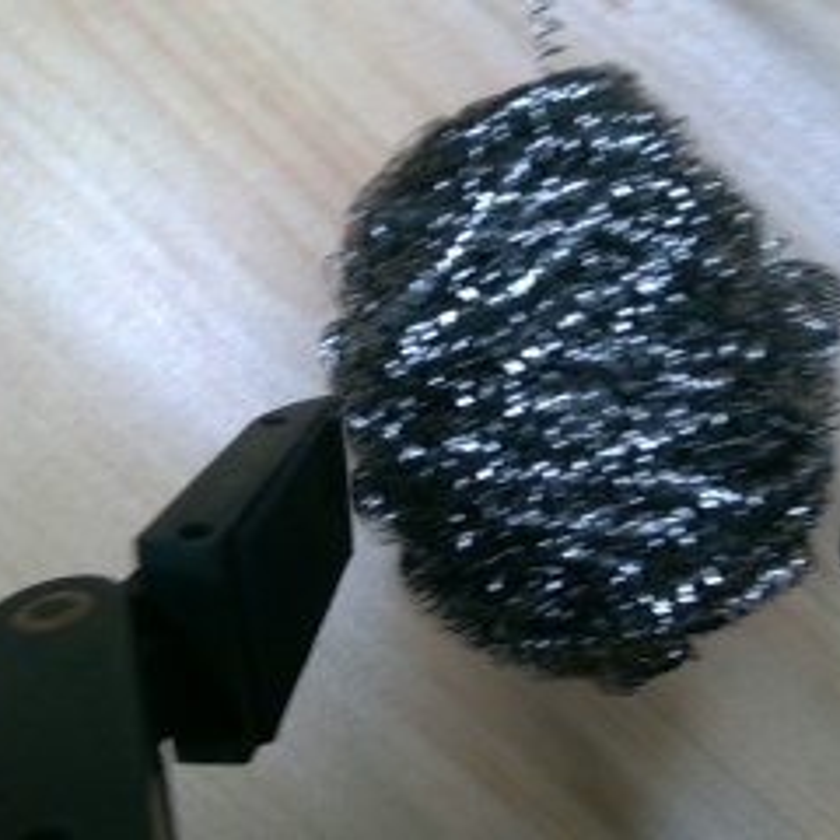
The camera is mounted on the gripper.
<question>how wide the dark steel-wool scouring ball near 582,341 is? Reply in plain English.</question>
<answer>The dark steel-wool scouring ball near 582,341 has a width of 2.3 in.</answer>
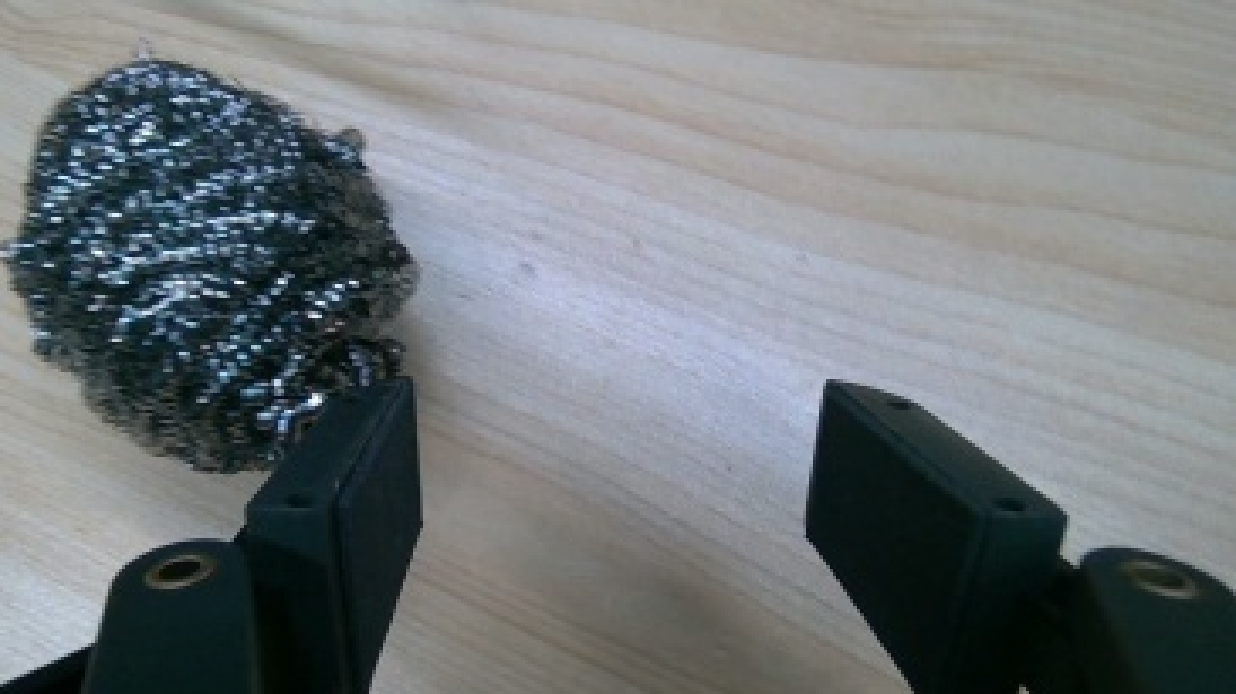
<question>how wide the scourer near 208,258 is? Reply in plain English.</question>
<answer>The scourer near 208,258 has a width of 2.3 in.</answer>
